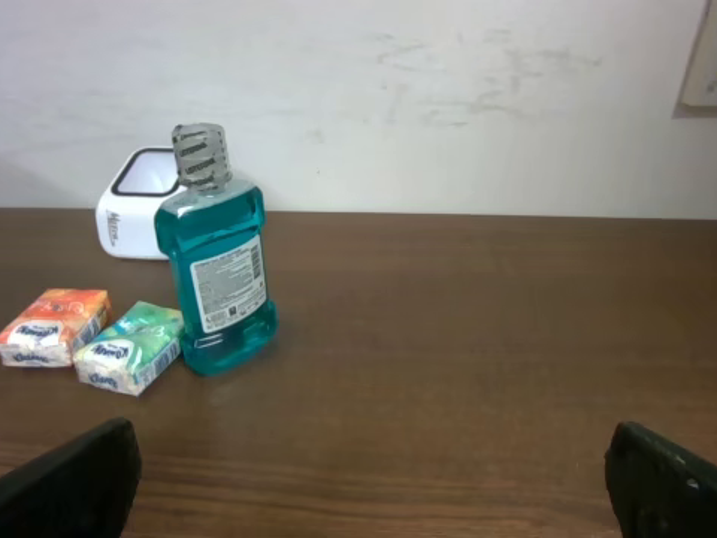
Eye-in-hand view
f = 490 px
(1) Depth to point x=520, y=495, please. Report lengths in cm.
Solution: 27.3 centimeters.
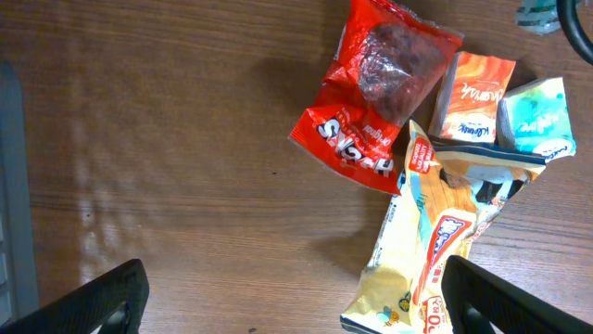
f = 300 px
(2) Depth to point x=533, y=144, please. Report lengths in cm.
Solution: 26.8 centimeters.
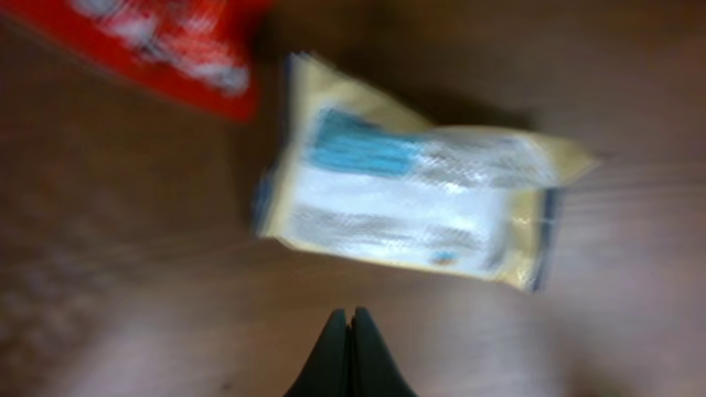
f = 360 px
(3) Depth to point x=528, y=162, please. Report lengths in cm.
Solution: 22.5 centimeters.
